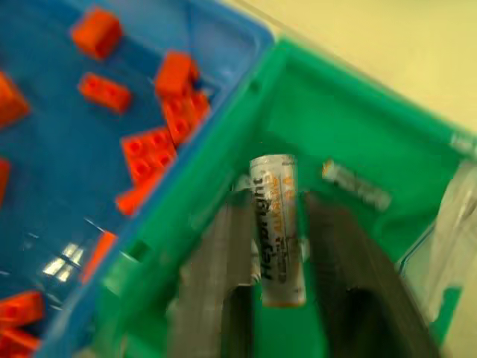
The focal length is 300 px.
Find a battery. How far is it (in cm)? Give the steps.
Position in the image: (276, 227)
Endpoints: (271, 155), (284, 307)
Span in pixels = √((284 - 271)² + (307 - 155)²) = 153 px
Physical span ≈ 4.9 cm
Depth = focal length · physical span / span in pixels = 300 · 4.9 / 153 = 9.6 cm
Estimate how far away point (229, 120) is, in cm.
13.9
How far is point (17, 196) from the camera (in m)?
0.197
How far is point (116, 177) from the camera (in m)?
0.205
